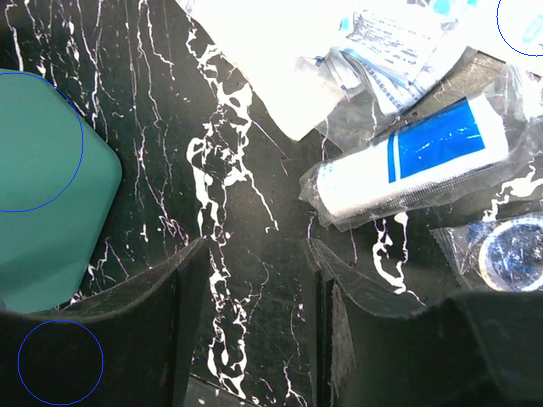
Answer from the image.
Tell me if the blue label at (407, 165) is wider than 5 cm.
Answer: No
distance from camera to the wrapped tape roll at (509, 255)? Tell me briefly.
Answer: Estimated at 14.9 cm.
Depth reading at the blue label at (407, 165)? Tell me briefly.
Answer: 14.7 cm from the camera.
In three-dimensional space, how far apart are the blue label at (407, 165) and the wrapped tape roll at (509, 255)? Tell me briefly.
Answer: roughly 6.2 cm
